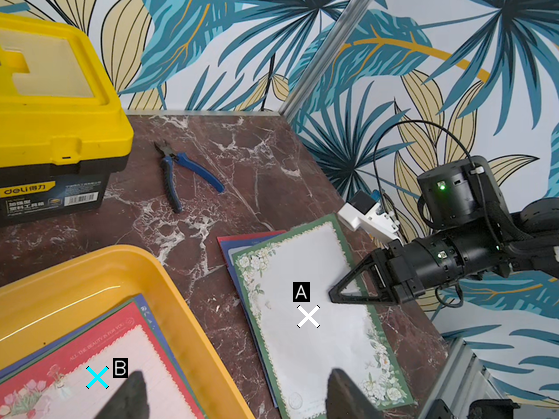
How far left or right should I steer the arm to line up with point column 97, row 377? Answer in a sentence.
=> The off-center distance of point column 97, row 377 from the gripper centerline is 154 mm left.
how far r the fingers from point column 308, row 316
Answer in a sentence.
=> Distance from the claw tips to point column 308, row 316 is estimated at 341 mm.
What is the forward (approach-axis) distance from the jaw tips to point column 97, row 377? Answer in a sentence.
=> The remaining forward travel before the fingers are even with point column 97, row 377 is 155 mm.
